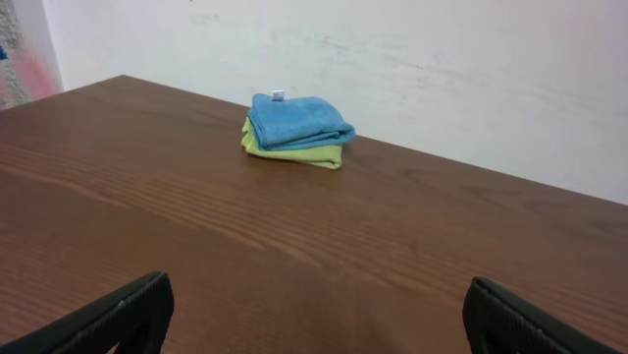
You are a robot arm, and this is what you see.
Lengthwise, the cloth at (297, 123) comes in at around 16 centimeters.
The cloth at (297, 123) lies at roughly 49 centimeters from the camera.
